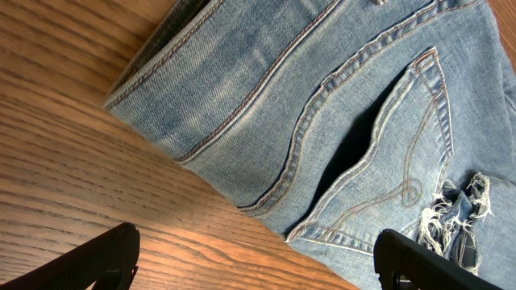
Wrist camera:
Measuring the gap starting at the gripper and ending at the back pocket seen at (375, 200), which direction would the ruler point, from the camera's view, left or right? right
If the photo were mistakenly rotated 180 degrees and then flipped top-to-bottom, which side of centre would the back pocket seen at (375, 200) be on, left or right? left
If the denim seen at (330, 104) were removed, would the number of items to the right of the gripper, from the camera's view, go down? yes
